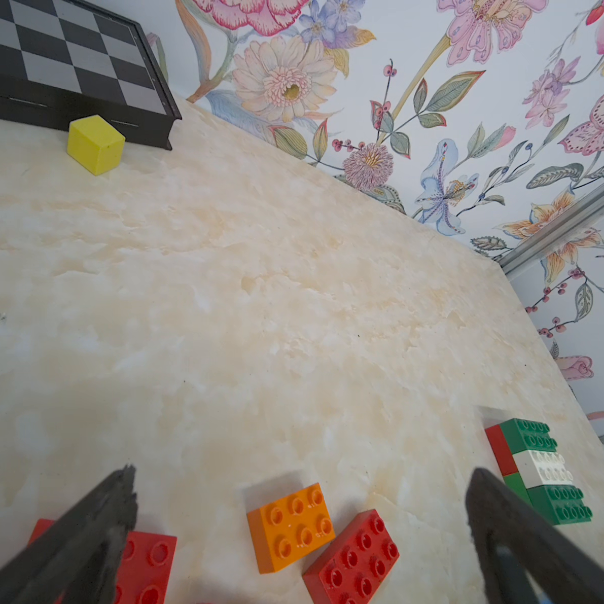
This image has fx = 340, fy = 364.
**How far does the loose orange brick @ (289, 526) sit from the gripper fingertips? [cm]**
13.8 cm

